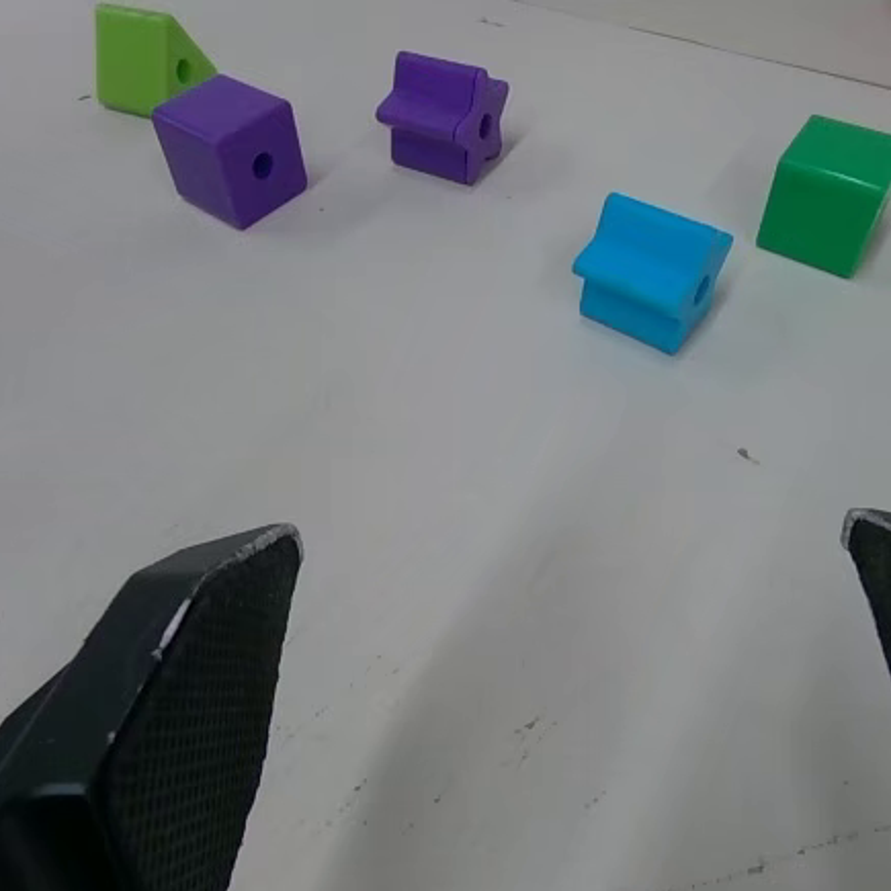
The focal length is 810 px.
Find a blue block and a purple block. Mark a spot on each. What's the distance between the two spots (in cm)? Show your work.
Blue block: at (650, 265), depth ≈ 20.0 cm
Purple block: at (226, 134), depth ≈ 21.9 cm
Difference in the image plane ≈ 12.0 cm
Depth difference = 21.9 − 20.0 = 1.9 cm
Straight-line distance = √(difference in the image plane² + depth difference²) = √(12.0² + 1.9²) = 12.1 cm
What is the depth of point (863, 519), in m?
0.099
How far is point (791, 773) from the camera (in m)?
0.137
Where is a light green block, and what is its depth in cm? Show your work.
Pixel: (150, 60)
Edges: (97, 60), (209, 60)
Apparent span = 209 − 97 = 112 px
True span ≈ 3.7 cm
Distance from the camera = focal length × true span / apparent span = 810 × 3.7 / 112 = 26.8 cm
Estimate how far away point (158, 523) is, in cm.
17.3
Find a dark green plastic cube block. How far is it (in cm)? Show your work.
Pixel: (836, 173)
Edges: (804, 263), (855, 127)
Apparent span = √((855 − 804)² + (263 − 127)²) = 145 px
True span ≈ 3.9 cm
Distance from the camera = focal length × true span / apparent span = 810 × 3.9 / 145 = 21.8 cm
